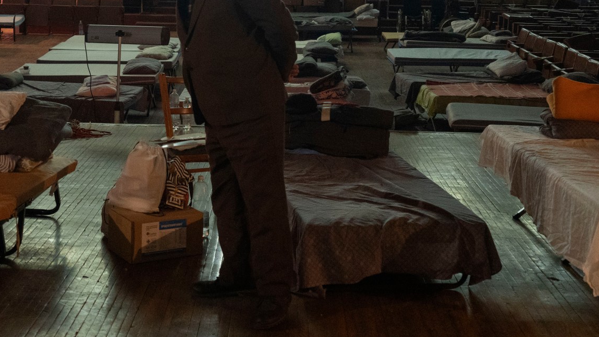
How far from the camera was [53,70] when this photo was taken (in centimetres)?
1004

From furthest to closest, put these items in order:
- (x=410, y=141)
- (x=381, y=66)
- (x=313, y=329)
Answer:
(x=381, y=66) > (x=410, y=141) > (x=313, y=329)

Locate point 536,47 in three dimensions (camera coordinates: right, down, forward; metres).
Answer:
(2.81, -1.44, 11.92)

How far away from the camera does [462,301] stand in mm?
4103

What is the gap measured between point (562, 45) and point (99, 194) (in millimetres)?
6747

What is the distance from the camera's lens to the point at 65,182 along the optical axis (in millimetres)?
5890

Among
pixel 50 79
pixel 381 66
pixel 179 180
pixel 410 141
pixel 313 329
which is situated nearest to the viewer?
pixel 313 329

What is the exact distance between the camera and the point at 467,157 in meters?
6.94

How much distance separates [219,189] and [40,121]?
1.33 meters

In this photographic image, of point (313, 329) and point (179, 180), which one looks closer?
point (313, 329)

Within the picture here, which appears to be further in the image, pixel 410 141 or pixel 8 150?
pixel 410 141

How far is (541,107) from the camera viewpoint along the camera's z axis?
28.2 ft

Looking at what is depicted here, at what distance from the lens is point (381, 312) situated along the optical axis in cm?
393

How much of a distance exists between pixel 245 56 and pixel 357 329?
109cm

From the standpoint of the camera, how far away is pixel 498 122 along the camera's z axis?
8.03 metres

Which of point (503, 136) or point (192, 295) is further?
point (503, 136)

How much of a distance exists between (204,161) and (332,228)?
1.55 meters

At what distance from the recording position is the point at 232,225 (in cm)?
387

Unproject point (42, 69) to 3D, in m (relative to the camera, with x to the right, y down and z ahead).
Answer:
(-2.65, -1.02, 10.08)

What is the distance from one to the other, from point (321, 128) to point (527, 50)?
7.39 metres

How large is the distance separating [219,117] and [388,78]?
8.90 metres

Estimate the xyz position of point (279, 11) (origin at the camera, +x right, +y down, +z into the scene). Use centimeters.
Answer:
(-7, -57, 360)

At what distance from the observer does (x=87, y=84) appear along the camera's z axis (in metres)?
9.00
